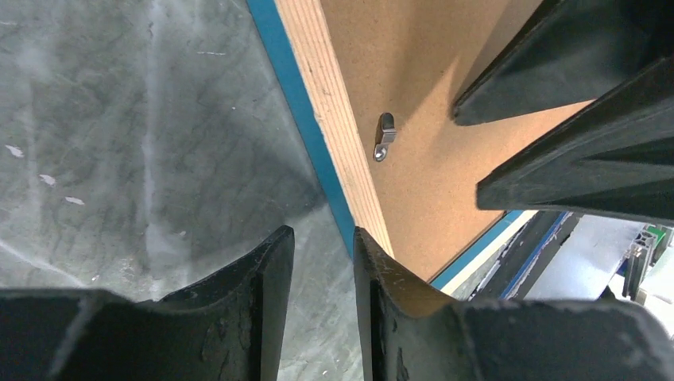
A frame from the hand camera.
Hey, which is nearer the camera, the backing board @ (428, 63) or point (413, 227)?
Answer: the backing board @ (428, 63)
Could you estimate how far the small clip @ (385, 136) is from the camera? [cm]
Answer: 14.9 cm
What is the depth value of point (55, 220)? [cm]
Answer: 10.3 cm
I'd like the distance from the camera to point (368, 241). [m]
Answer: 0.120 m
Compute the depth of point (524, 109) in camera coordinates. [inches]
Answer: 6.3 in
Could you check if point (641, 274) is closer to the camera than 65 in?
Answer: yes
